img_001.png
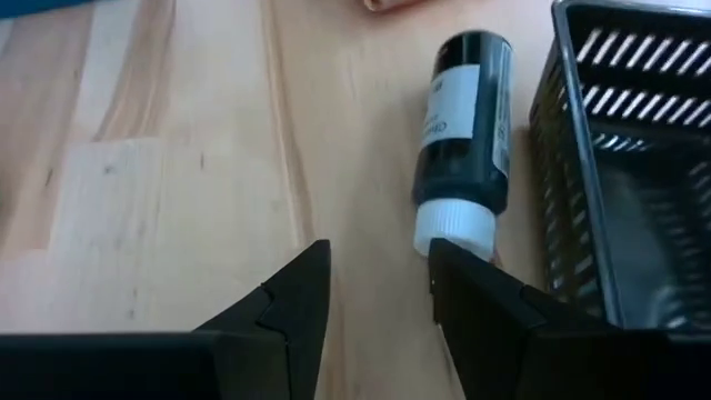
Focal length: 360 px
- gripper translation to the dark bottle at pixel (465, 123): 3.0 centimeters to the right, 3.5 centimeters up and 3.7 centimeters forward
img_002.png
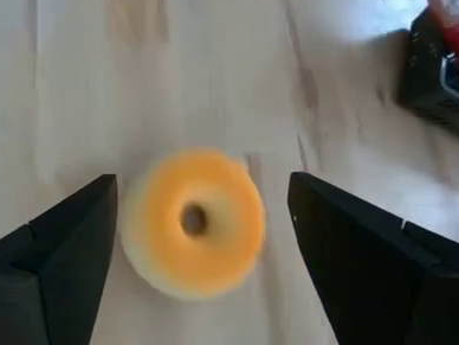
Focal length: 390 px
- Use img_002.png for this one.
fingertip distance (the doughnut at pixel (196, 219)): 11.9 centimeters
